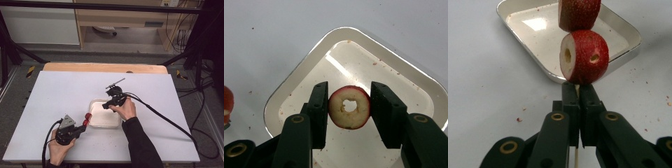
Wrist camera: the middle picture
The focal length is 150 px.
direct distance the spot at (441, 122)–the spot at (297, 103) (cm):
14.8
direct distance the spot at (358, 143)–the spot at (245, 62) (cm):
19.2
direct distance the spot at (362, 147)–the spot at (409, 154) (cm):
9.8
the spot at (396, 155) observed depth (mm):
146
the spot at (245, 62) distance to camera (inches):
8.7
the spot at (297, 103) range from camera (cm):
18.3
